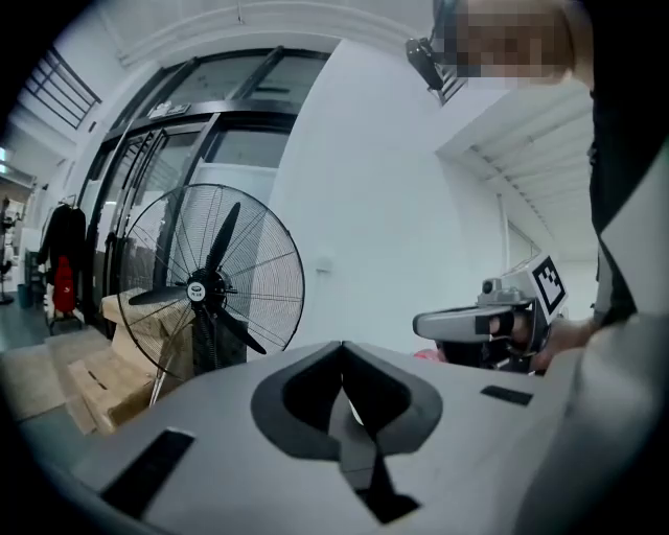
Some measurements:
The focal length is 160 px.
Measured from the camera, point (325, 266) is 34.9in away.
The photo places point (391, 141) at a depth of 39.1in.
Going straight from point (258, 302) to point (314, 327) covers 14.9in.
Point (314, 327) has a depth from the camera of 33.7in.
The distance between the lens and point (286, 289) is 24.6in.
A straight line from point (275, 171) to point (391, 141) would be 37.8in long.
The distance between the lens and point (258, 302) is 23.5in.
